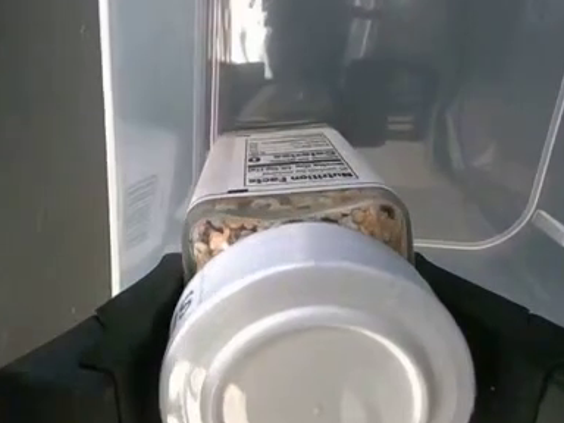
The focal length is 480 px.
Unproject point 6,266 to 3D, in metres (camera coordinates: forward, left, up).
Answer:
(0.193, 0.117, -0.023)

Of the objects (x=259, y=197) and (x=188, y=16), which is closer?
(x=259, y=197)

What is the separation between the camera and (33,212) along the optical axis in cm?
18.4

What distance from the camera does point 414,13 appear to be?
6.22 inches

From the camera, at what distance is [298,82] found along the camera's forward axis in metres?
0.165

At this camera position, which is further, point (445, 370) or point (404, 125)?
point (404, 125)

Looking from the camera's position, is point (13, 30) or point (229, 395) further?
point (13, 30)

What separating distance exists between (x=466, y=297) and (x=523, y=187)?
11.5 cm

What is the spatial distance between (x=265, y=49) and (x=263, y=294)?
118 mm

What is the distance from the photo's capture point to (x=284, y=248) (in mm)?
67

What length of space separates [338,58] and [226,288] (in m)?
0.120

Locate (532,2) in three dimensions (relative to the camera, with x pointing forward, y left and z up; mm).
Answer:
(158, -81, 68)

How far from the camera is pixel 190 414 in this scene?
65 millimetres

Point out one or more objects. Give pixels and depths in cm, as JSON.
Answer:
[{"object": "lidded jar", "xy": [316, 310], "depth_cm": 6.2}]

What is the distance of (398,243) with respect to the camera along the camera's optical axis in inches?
3.31

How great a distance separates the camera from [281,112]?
0.555 ft

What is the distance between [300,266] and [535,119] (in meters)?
0.145

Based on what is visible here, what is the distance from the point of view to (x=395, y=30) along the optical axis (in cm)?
16.0
